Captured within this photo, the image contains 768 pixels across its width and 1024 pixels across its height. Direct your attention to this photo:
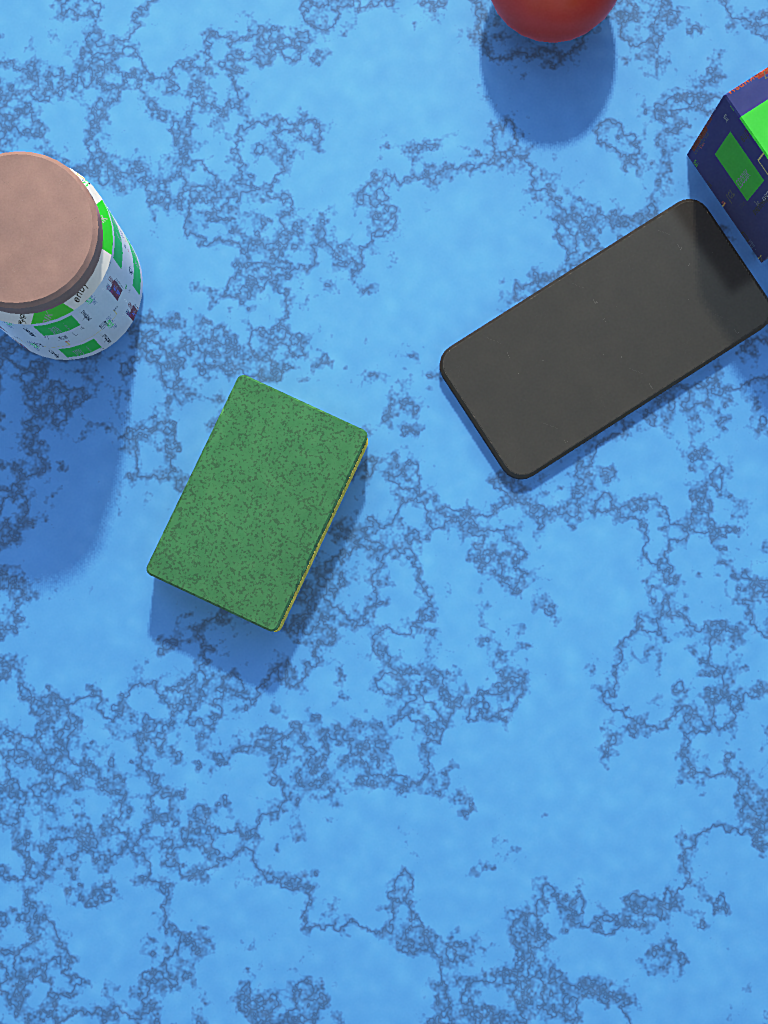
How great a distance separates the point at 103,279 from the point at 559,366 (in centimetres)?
23.1

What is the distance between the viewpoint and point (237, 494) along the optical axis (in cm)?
69.7

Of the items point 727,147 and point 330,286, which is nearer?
point 727,147

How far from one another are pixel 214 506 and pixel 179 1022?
25.4 cm

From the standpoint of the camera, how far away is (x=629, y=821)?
0.710m

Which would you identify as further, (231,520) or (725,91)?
(725,91)

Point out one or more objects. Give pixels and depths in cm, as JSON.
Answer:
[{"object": "phone", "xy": [604, 338], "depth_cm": 72.4}]

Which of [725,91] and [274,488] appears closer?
[274,488]

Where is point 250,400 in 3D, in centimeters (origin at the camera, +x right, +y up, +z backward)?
(-6.5, 5.5, -70.1)

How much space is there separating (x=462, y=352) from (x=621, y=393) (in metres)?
0.083

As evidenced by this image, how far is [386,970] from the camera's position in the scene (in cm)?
70.3

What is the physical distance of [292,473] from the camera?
69.8 centimetres

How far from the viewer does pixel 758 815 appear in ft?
2.331

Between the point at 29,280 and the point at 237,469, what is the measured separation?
137 mm

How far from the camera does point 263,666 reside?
0.717 metres

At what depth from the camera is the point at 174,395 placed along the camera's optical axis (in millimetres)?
730

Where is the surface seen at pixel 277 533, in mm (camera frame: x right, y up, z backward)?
(-52, -10, -695)

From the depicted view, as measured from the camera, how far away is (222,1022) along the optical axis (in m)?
0.701
